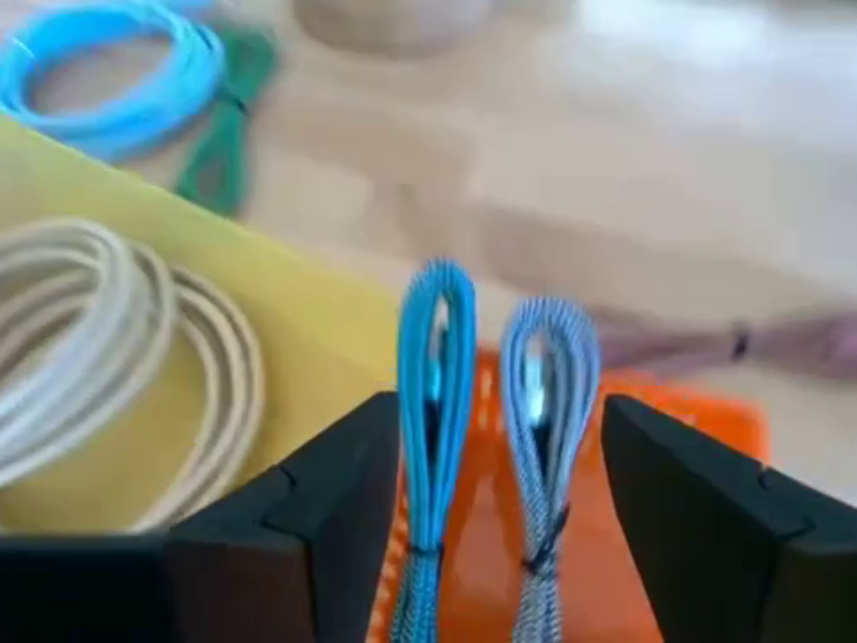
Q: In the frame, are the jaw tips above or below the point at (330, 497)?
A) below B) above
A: B
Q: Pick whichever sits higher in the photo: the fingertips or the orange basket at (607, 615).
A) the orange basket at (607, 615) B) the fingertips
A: B
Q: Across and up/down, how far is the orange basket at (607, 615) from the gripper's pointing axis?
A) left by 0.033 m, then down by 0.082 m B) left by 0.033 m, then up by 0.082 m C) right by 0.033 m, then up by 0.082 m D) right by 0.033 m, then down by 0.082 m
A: D
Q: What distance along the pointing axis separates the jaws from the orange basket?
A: 0.031 m
